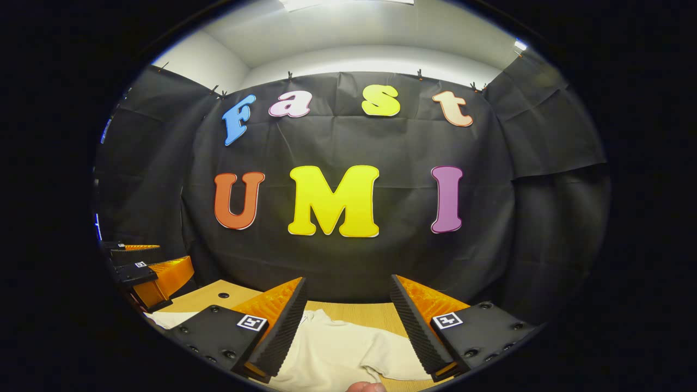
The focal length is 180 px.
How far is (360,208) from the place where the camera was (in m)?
0.620

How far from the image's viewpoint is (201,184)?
0.656 meters

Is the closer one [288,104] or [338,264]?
[338,264]

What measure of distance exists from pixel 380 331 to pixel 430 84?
131.3cm

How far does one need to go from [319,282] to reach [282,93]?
3.353ft

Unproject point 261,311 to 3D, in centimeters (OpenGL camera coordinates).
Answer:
(-5.2, -7.4, -7.4)

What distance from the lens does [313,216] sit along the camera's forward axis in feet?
2.081

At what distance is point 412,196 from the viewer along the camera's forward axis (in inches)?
24.44

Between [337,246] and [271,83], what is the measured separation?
1013 millimetres

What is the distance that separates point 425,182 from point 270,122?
29.15 inches

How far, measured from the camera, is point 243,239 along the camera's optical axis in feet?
2.109

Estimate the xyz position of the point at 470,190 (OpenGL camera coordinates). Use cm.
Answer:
(50.7, 4.9, -60.8)

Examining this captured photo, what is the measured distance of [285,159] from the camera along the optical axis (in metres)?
0.664

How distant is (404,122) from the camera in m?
0.676

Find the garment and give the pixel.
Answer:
[337, 354]

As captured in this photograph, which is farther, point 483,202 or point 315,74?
point 315,74

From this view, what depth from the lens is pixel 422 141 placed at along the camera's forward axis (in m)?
0.659
